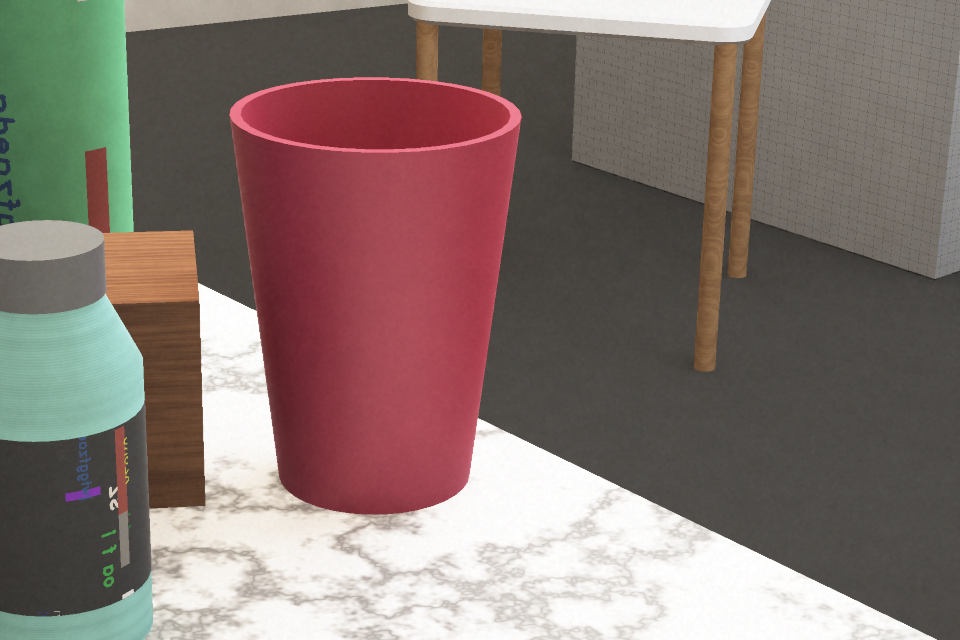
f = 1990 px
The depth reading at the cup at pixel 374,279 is 0.531 m.
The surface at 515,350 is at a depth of 2.647 m.
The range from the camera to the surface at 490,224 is 0.544 m.
